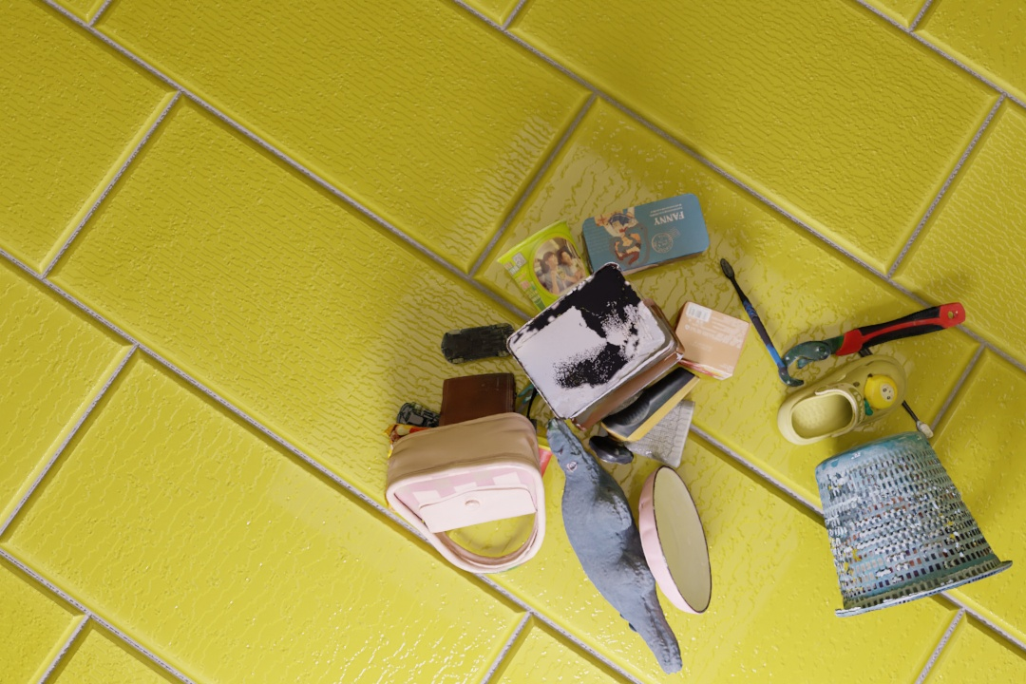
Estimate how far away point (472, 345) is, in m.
1.202
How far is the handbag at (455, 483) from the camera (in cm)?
113.2
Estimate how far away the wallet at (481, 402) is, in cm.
117.1
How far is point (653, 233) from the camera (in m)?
1.193
